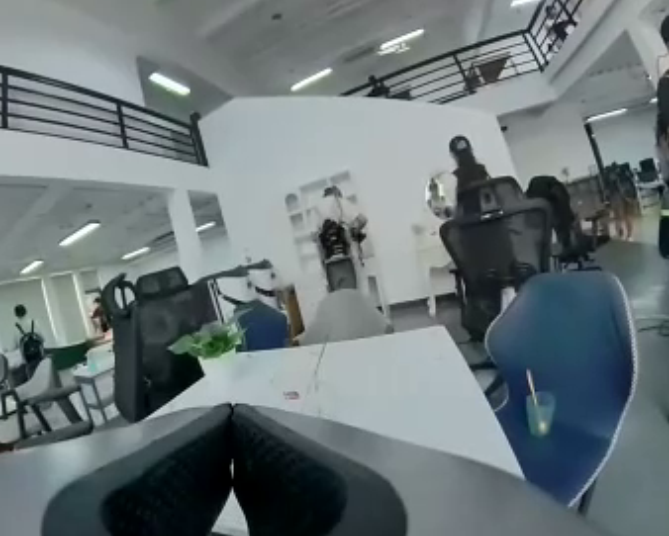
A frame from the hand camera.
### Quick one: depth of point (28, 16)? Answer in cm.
157.5 centimetres

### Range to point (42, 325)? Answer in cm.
454.0 centimetres

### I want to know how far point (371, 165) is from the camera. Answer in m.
3.632 metres

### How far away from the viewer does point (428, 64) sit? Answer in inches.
186.9 inches

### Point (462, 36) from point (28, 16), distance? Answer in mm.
8195 millimetres

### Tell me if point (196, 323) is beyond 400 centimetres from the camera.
No

